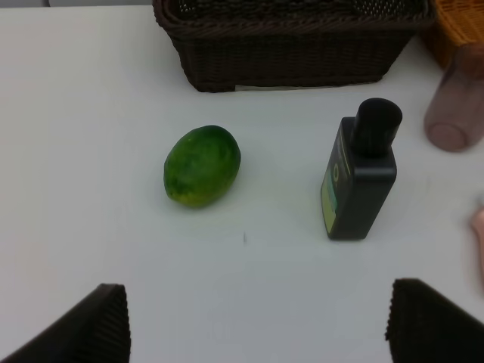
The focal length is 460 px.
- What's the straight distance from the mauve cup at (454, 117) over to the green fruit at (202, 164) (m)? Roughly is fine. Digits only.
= 0.26
